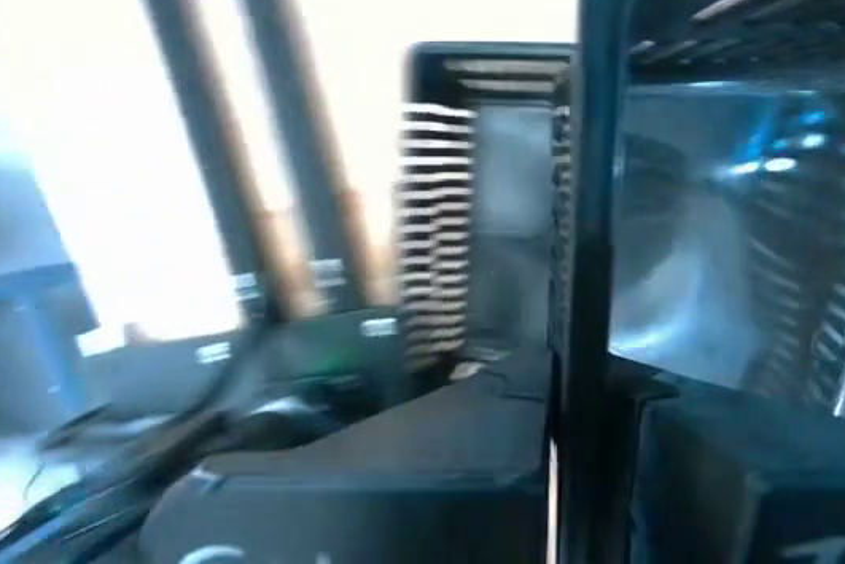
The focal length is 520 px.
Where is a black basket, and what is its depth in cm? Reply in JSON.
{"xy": [478, 195], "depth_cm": 25.2}
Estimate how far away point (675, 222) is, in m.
0.207
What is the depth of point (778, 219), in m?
0.204
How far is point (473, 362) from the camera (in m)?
0.270
